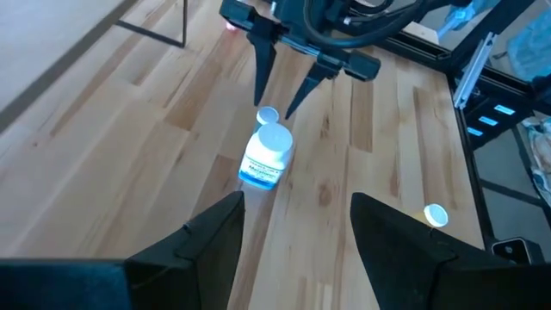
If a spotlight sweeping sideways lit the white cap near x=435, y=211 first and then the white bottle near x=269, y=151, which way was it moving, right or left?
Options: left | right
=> left
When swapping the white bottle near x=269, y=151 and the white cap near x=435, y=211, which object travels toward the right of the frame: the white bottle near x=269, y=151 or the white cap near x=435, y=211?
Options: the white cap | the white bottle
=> the white bottle
